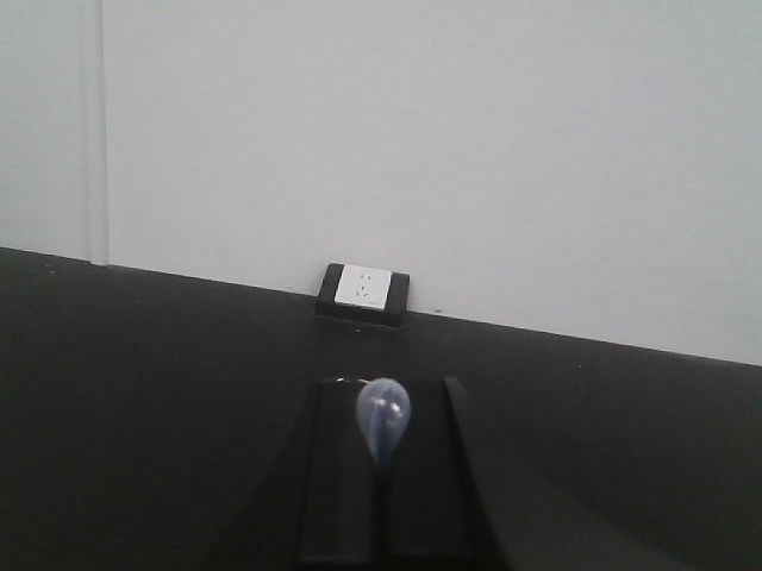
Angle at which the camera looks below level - 18°
